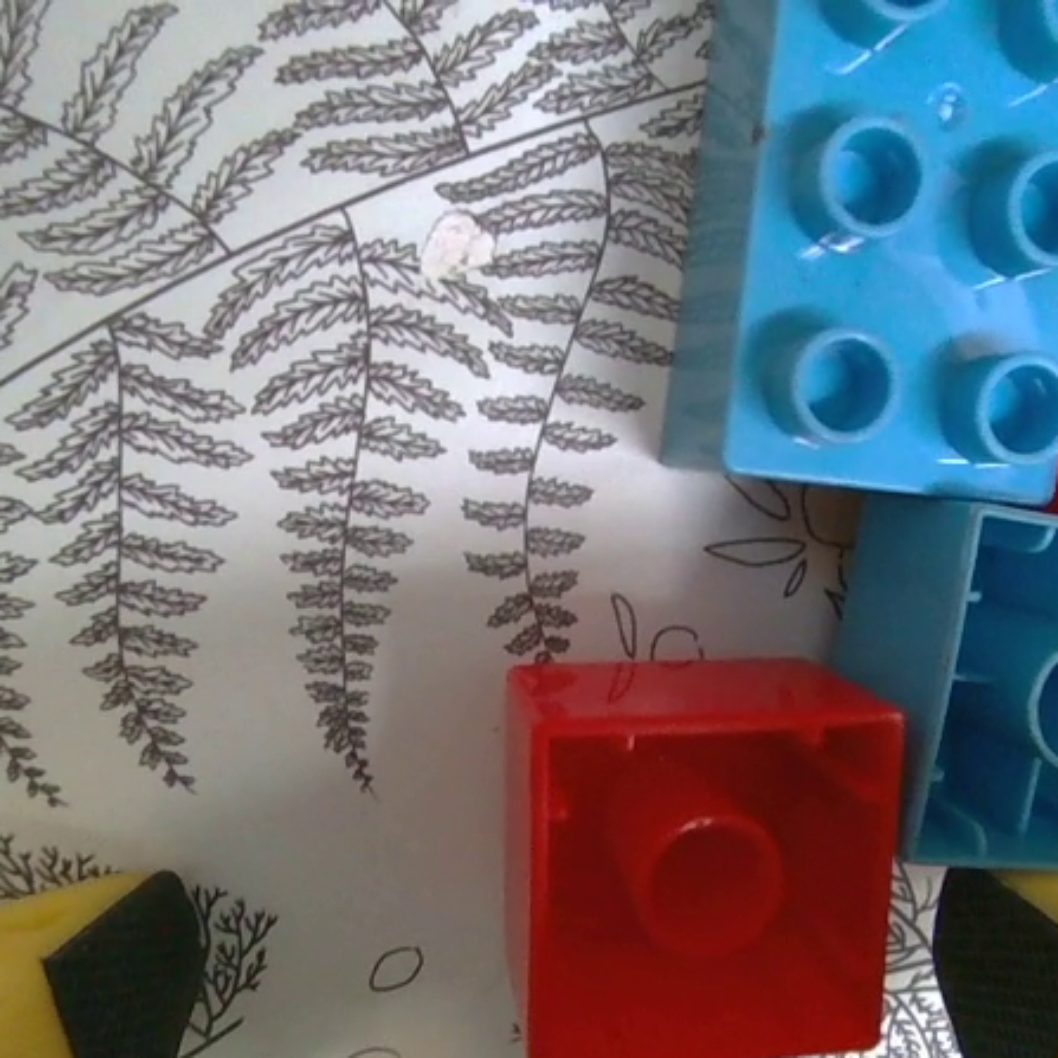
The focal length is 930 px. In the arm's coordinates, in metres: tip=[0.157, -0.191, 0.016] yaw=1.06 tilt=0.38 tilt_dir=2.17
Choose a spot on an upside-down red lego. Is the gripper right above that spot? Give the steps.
Upside-down red lego: pixel (701, 865)
Going straight down, the gripper lands at: (560, 906)
Gap right in the image ≈ 0.013 m
Gap up in the image ≈ 0.006 m
Image right, in the arm's axes = (cos(yaw), sin(yaw)) = (cos(1.06), sin(1.06)) = (0.489, 0.872)
Image up, in the arm's axes = (-sin(yaw), cos(yaw)) = (-0.872, 0.489)
Move = gap right × image right + gap up × image up = 0.013 × (0.489, 0.872) + 0.006 × (-0.872, 0.489) = (0.001, 0.014) m
Goal = tip + move = (0.157, -0.191) + (0.001, 0.014) = (0.158, -0.177) m
Length of the move = √(0.001² + 0.014²) = 0.014 m
Lined up (within 0.02 m)? 0.014 < 0.02, so yes
